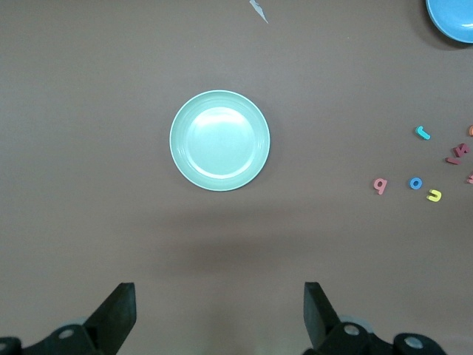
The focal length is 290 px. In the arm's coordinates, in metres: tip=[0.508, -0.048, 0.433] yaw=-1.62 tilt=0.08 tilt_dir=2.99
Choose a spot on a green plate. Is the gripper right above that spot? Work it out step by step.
Green plate: at (219, 137)
Where the gripper would land: (235, 175)
Error right in the picture ≈ -0.032 m
Error up in the picture ≈ 0.078 m
Picture right, in the arm's axes = (cos(yaw), sin(yaw)) = (cos(-1.62), sin(-1.62)) = (-0.049, -0.999)
Picture up, in the arm's axes = (-sin(yaw), cos(yaw)) = (0.999, -0.049)
Move = error right × picture right + error up × picture up = -0.032 × (-0.049, -0.999) + 0.078 × (0.999, -0.049) = (0.079, 0.028) m
New position = tip + move = (0.508, -0.048) + (0.079, 0.028) = (0.587, -0.020) m
Length of the move = √(0.079² + 0.028²) = 0.084 m
Lined up (within 0.02 m)? 0.084 ≥ 0.02, so no
